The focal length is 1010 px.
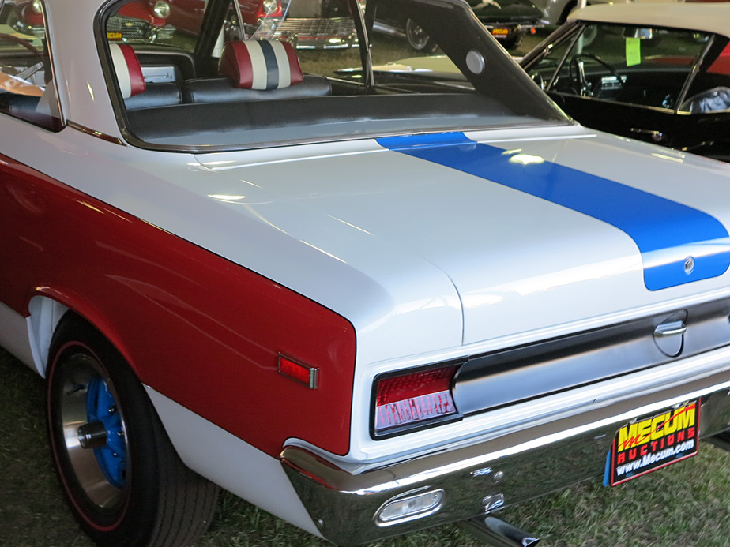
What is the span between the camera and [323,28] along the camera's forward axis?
10.9 ft

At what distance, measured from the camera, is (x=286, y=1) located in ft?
10.2

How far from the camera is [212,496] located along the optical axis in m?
2.49

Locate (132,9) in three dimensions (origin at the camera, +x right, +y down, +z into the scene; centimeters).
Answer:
(-65, -74, 280)

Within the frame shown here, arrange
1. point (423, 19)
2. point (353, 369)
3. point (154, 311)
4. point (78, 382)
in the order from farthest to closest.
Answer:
point (423, 19), point (78, 382), point (154, 311), point (353, 369)

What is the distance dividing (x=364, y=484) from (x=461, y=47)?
1.95 meters

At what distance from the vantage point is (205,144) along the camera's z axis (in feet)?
8.66

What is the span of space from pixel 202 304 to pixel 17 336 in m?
1.10

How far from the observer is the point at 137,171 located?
2.39 m

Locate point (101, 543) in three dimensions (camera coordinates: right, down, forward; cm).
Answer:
(-70, 72, 265)

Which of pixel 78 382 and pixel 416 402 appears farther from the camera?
pixel 78 382

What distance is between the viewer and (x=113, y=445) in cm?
267

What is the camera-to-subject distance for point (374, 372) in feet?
6.09

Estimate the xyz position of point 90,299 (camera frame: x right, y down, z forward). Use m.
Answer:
(-0.67, 0.06, 2.44)

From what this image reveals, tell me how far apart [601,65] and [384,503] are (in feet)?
11.8

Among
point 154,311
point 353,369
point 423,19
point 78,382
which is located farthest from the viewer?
point 423,19

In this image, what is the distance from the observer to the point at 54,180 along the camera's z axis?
8.40ft

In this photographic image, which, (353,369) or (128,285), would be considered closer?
(353,369)

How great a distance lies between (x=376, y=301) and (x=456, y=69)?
68.9 inches

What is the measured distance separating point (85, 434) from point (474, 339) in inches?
48.1

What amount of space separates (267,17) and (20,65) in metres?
0.77

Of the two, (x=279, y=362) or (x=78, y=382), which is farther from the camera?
(x=78, y=382)

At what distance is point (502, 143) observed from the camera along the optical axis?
119 inches
